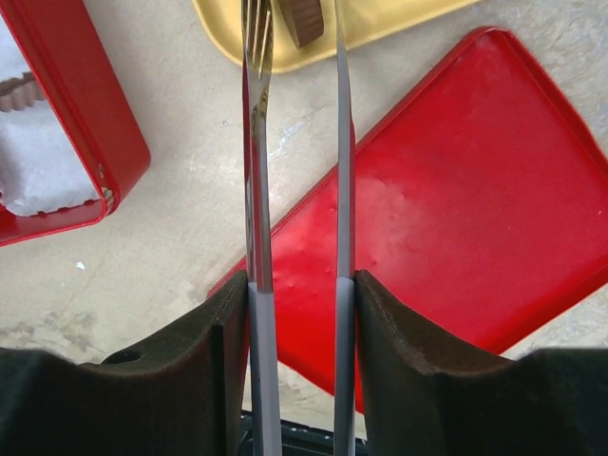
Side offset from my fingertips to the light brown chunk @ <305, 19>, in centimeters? right by 0.1 cm
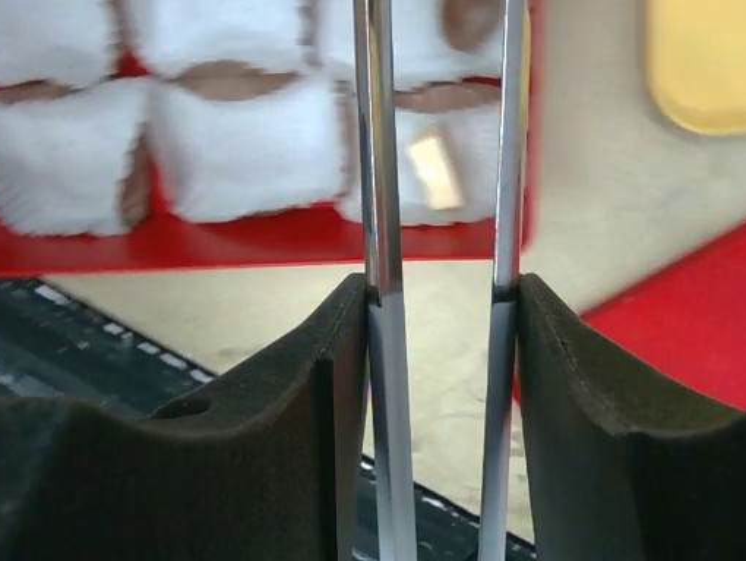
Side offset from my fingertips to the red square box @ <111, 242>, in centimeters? left by 15.1 cm
